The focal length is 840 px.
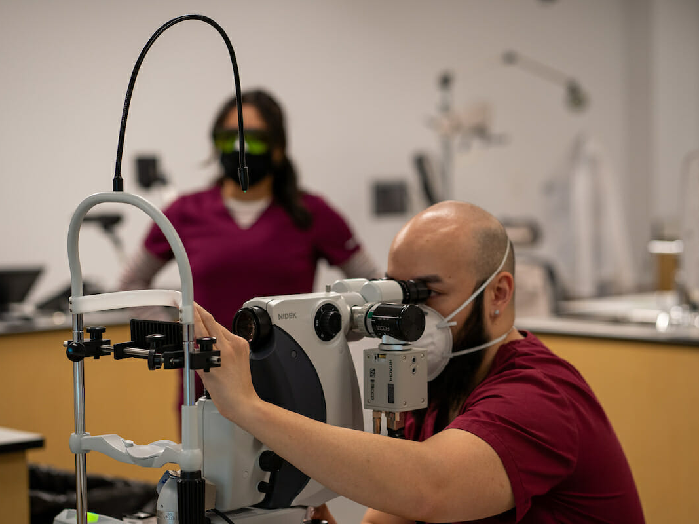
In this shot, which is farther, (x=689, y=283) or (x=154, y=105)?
(x=154, y=105)

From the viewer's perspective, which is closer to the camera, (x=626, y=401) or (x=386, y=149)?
(x=626, y=401)

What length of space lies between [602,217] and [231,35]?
2.85 metres

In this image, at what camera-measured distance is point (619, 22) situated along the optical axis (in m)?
6.70

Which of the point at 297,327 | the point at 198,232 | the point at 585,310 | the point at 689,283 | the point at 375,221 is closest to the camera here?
the point at 297,327

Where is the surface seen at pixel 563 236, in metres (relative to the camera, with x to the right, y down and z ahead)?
(1.55, -0.18, 6.05)

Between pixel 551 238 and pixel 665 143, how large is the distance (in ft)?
4.78

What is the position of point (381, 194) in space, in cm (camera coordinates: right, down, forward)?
(20, -41, 515)

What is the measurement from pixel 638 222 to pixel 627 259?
100 cm

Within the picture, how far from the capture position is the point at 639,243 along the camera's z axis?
678cm

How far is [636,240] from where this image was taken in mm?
6765

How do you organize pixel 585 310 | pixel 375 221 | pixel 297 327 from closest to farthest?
pixel 297 327, pixel 585 310, pixel 375 221

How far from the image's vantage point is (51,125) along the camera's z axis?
12.6 ft

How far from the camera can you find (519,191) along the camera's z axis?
235 inches

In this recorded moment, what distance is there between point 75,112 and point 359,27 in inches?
76.3

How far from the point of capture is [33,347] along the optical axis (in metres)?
2.95

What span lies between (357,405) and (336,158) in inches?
154

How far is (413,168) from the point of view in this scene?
5.34m

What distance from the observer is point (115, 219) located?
3.58 meters

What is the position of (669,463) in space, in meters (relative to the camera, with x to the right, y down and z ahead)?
(1.00, 0.63, 2.62)

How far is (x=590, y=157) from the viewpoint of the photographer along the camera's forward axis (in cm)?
582

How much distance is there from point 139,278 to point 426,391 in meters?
1.53

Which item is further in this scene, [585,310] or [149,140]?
[149,140]
